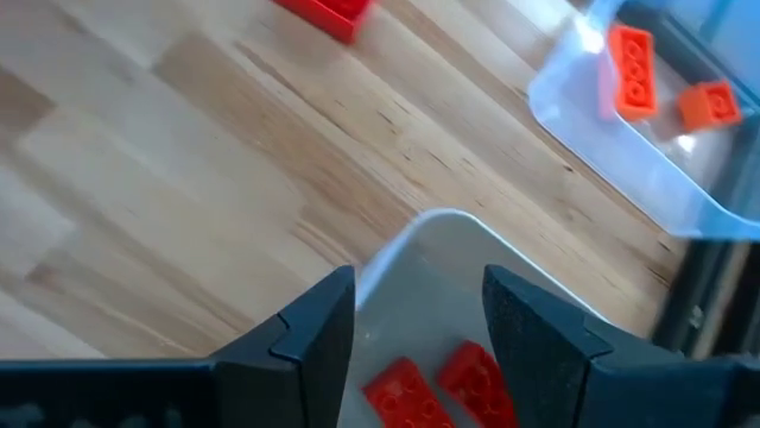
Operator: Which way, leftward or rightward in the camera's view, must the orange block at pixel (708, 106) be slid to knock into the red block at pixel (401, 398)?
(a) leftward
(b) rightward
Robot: a
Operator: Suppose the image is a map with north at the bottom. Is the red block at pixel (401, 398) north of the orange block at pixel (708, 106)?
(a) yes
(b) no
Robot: a
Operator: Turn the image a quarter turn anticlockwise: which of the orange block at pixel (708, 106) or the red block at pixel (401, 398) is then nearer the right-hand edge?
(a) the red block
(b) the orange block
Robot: a
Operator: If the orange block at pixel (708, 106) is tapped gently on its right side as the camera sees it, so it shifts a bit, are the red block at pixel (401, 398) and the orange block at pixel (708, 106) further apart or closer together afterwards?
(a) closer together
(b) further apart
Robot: a
